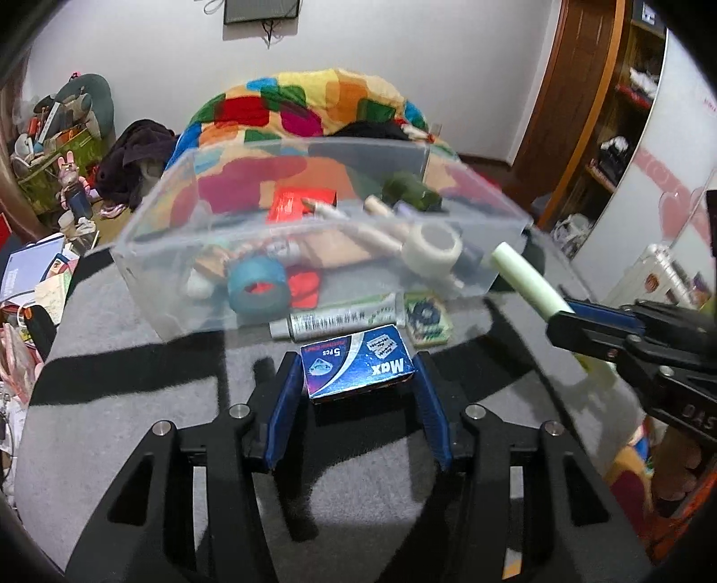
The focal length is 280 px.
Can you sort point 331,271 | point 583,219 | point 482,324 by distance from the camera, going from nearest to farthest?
point 331,271, point 482,324, point 583,219

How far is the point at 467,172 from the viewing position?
0.219 meters

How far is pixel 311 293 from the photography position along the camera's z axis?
0.158 metres

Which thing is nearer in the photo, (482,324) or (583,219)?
(482,324)

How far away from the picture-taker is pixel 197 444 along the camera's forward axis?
63 mm

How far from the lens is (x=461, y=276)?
0.609 ft

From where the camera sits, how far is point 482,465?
5.4 cm

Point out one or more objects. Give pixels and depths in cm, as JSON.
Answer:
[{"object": "teal roll", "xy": [256, 287], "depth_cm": 14.3}, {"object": "bin", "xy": [314, 251], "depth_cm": 13.6}, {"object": "small box", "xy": [356, 366], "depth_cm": 11.7}, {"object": "dark green cylinder", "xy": [410, 191], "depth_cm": 25.1}, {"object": "red packet", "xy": [298, 207], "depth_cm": 22.7}]

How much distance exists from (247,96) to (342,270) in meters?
0.770

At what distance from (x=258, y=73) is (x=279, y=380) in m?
1.720

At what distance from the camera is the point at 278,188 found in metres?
0.255

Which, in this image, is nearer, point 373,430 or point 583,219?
point 373,430

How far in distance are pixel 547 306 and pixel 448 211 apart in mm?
163

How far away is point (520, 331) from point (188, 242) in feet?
0.741

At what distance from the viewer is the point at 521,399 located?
0.143m

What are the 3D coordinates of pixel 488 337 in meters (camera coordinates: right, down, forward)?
(0.092, 0.034, 0.179)

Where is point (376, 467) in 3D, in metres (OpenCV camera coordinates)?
(0.009, 0.086, 0.113)

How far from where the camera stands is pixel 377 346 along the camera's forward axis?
0.404 ft
